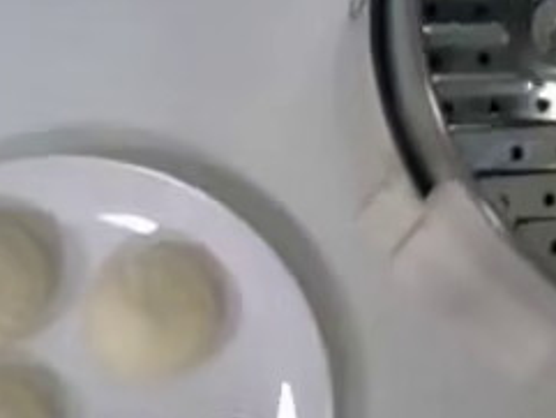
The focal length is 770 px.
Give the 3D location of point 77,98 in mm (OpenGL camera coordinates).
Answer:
(-121, 67, -489)

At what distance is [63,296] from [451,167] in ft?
0.898

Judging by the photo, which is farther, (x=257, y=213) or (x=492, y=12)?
(x=257, y=213)

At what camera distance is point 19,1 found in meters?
0.489

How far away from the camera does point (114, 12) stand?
493 millimetres

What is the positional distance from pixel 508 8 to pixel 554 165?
0.078 metres

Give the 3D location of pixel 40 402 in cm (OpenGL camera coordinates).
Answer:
(-14.1, -11.6, -46.4)

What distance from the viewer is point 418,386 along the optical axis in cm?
49.7

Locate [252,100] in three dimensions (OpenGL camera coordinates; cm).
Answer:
(-1.5, 6.8, -49.8)

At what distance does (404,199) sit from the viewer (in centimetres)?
36.1

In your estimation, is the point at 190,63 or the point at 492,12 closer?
the point at 492,12

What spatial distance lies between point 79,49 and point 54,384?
8.06 inches

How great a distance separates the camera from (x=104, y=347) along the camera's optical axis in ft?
1.539

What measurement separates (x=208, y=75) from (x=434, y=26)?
0.592 ft

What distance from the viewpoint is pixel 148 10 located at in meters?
0.495

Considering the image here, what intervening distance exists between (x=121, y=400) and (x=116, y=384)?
10 mm

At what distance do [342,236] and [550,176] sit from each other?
167mm

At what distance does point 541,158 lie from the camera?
361mm

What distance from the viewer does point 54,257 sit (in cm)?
47.1

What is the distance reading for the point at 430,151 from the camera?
1.055 feet

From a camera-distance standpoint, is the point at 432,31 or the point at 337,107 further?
the point at 337,107
